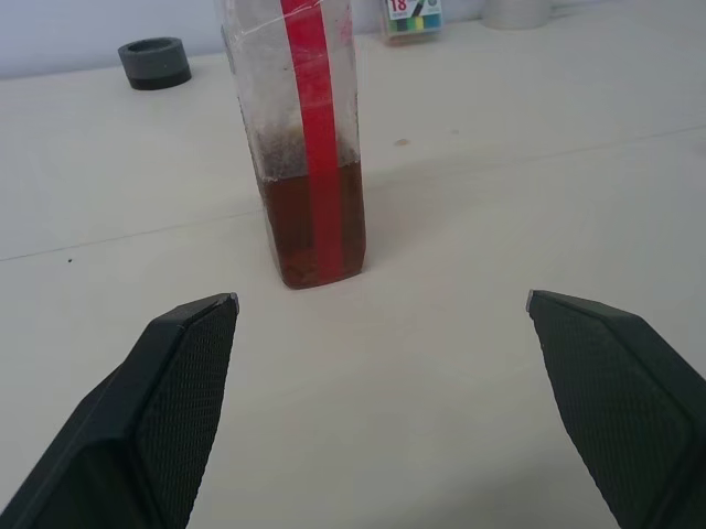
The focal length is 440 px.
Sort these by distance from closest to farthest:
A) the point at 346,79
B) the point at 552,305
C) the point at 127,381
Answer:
the point at 127,381, the point at 552,305, the point at 346,79

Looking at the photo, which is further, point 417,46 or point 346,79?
point 417,46

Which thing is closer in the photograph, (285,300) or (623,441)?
(623,441)

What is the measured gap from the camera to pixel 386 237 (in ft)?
0.77

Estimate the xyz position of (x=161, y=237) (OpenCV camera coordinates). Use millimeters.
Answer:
(-107, -17, 244)

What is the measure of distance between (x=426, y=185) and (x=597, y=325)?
0.659 ft

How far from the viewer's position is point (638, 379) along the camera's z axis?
0.07 meters

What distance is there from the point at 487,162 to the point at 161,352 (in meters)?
0.26

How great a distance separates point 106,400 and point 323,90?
131mm

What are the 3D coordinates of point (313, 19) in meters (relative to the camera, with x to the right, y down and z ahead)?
(-0.013, -0.084, 0.145)

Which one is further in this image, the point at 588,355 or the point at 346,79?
the point at 346,79

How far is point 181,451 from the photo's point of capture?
0.226ft

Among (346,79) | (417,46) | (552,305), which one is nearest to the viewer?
(552,305)

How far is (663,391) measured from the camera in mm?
61

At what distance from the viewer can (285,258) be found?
7.55 inches

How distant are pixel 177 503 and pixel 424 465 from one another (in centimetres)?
8.6

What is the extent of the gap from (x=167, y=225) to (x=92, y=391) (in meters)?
0.21

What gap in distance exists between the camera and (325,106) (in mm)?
162

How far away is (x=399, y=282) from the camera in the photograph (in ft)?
0.68

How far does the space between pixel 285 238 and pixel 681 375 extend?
14.8cm

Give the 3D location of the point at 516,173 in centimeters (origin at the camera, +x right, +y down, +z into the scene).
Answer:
(10.4, -6.0, 27.4)

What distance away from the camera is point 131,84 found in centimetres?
44.9

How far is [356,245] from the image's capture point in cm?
20.1
